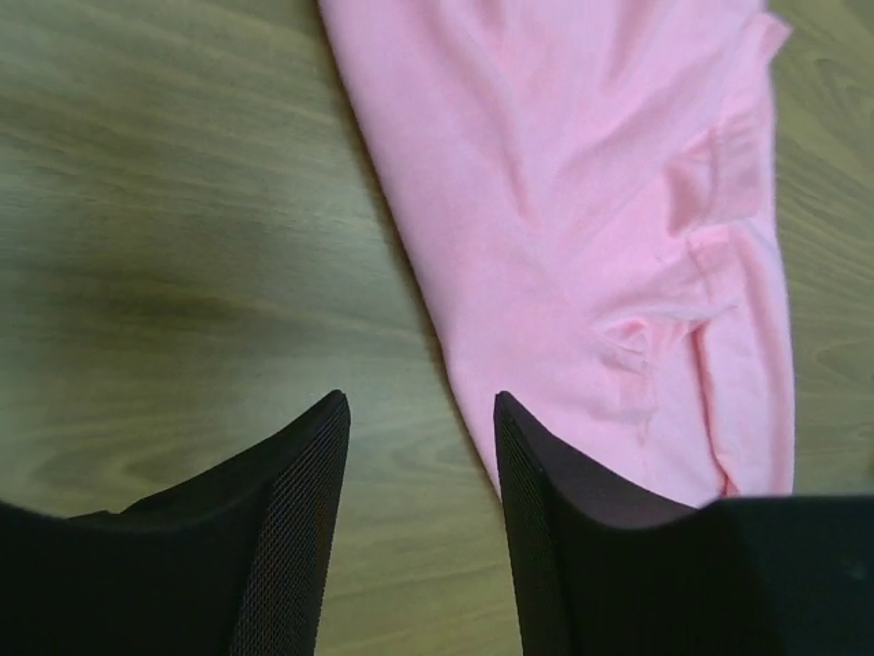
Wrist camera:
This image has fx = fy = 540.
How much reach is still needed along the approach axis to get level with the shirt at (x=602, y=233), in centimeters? 11.2 cm
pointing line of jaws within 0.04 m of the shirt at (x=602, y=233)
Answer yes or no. No
